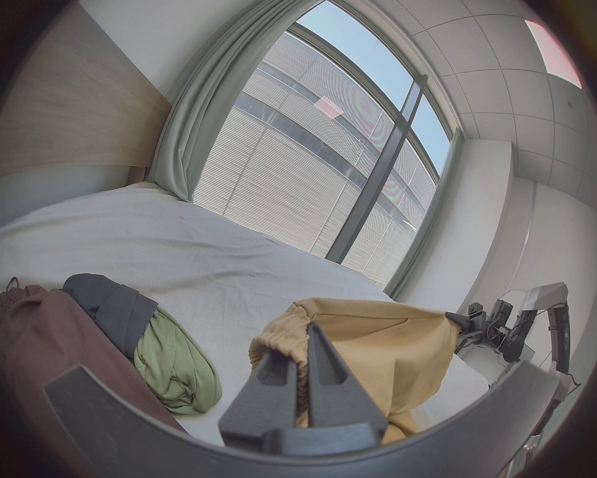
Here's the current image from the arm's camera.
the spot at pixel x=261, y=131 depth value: 96 cm
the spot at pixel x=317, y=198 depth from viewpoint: 131 cm
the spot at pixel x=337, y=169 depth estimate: 129 cm
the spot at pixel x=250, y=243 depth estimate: 79 cm
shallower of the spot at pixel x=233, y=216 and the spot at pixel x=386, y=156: the spot at pixel x=233, y=216
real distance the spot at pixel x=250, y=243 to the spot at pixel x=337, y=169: 98 cm
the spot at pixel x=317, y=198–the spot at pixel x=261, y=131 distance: 67 cm
